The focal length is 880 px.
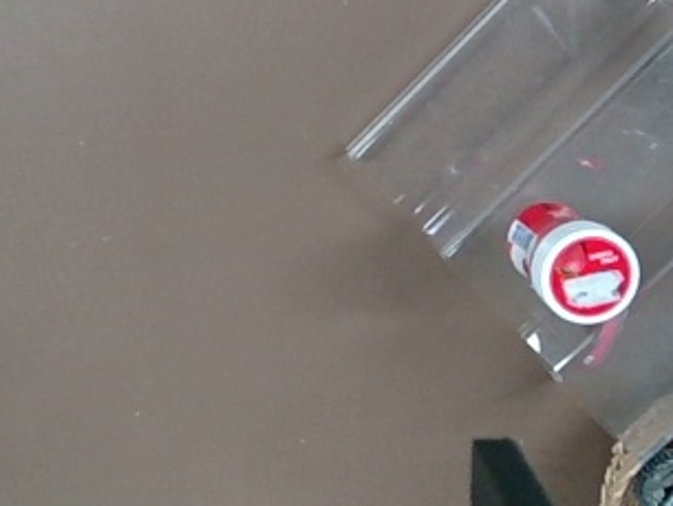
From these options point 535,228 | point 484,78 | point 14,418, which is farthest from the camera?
point 14,418

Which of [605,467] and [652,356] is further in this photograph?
[605,467]

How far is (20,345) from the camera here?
2.124ft

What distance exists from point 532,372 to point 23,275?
37.8cm

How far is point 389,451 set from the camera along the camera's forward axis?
0.67 metres

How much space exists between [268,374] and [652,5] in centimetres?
37.3

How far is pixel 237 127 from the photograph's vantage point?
1.999 feet

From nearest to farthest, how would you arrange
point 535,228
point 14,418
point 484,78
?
point 535,228 → point 484,78 → point 14,418

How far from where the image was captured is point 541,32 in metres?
0.59

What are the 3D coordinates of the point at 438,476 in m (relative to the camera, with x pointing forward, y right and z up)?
(0.681, 0.074, -0.163)

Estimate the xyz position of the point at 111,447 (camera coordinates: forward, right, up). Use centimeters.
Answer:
(66.8, -16.9, -14.4)

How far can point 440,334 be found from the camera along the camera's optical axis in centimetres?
65.1

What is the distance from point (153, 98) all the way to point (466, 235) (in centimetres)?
24.0

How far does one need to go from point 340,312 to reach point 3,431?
26.8cm

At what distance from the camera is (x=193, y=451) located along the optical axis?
2.199ft

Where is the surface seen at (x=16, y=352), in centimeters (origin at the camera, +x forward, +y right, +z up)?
(64.9, -23.7, -7.3)

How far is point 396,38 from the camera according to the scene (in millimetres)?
597

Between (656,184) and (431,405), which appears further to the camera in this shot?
(431,405)

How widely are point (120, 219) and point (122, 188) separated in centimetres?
2.3

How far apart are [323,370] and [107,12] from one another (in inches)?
11.82

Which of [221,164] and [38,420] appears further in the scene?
[38,420]

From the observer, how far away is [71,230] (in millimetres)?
625

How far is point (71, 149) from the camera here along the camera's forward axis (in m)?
0.61
